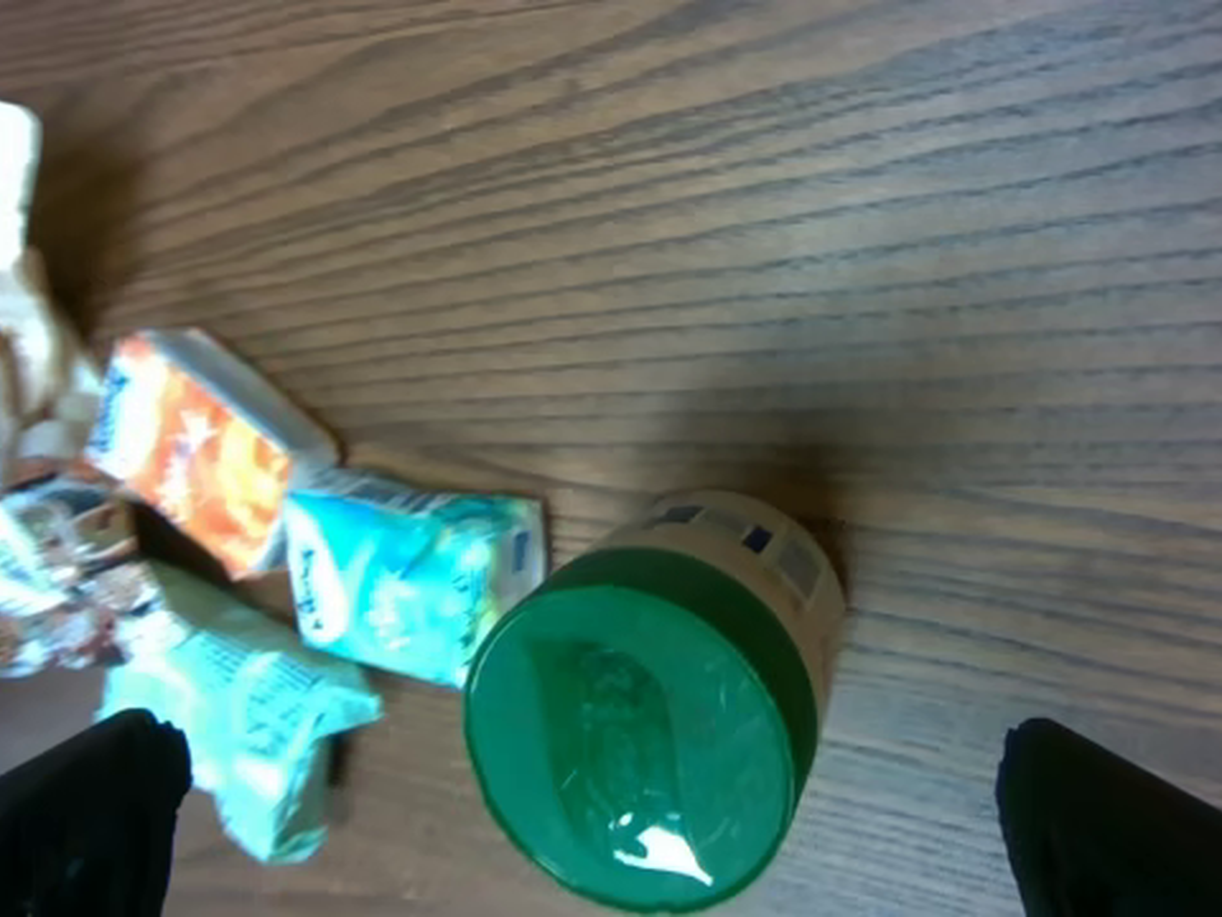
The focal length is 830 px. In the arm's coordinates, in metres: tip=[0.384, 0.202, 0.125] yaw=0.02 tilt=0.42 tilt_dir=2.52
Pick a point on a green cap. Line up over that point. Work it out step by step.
Green cap: at (640, 683)
Spot straight below the gripper: (714, 599)
Gap right in the picture ≈ -0.011 m
Gap up in the picture ≈ -0.015 m
Picture right, in the arm's axes = (cos(yaw), sin(yaw)) = (cos(0.02), sin(0.02)) = (1.000, 0.020)
Picture up, in the arm's axes = (-sin(yaw), cos(yaw)) = (-0.020, 1.000)
Move = gap right · picture right + gap up · picture up = -0.011 · (1.000, 0.020) + (-0.015) · (-0.020, 1.000) = (-0.011, -0.015) m
Target = tip + move = (0.384, 0.202) + (-0.011, -0.015) = (0.373, 0.187) m
Distance to move = √((-0.011)² + (-0.015)²) = 0.019 m
Already lined up (within 0.02 m)? 0.019 < 0.02, so yes
